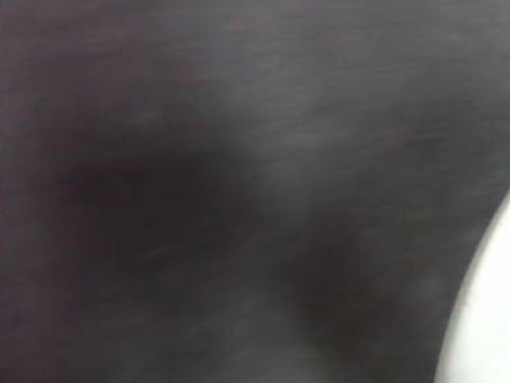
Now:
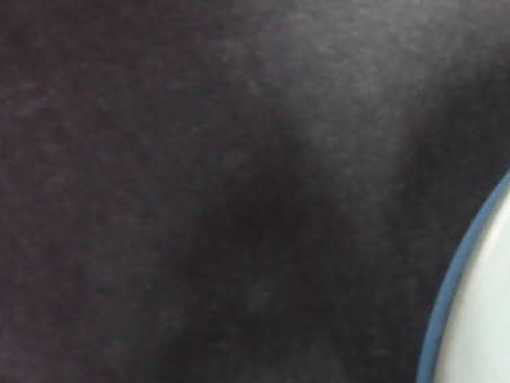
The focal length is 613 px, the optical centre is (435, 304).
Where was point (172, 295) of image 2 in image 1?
[472, 226]
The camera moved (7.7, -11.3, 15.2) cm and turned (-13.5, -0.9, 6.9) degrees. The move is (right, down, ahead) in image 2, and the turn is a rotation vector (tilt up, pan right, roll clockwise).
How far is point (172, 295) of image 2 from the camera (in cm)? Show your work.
In image 1: (472, 226)
Lens distortion: small
Without the rotation = (472, 226) rotated by (13.5, 0.9, -6.9) degrees = (465, 67)
Parallax in x = 465 - 172 = 293 px
Pixels from centre = 465 - 435 = 30 px
Depth = (focal length * move right - pixels from centre * move ahead) / parallax = (613 * 7.7 - 30 * 15.2) / 293 = (4720.1 - 456) / 293 = 4264.1 / 293 = 14.6 cm
